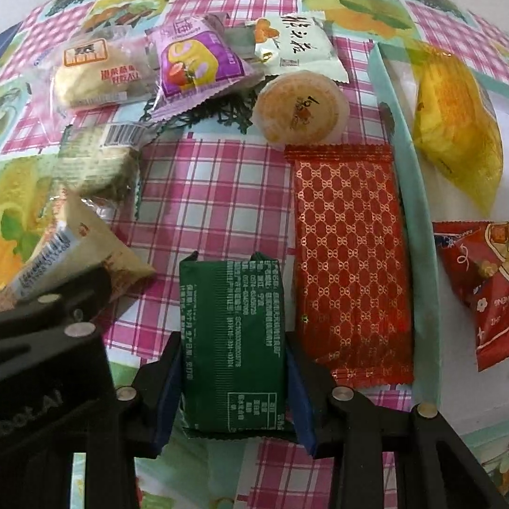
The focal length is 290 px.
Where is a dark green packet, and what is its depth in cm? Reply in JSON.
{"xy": [232, 346], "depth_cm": 10.3}
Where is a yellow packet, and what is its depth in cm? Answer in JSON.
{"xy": [456, 120], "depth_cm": 10.0}
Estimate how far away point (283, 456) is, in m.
0.114
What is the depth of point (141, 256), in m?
0.148
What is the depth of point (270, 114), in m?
0.131
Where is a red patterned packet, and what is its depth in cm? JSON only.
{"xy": [352, 261], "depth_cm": 12.3}
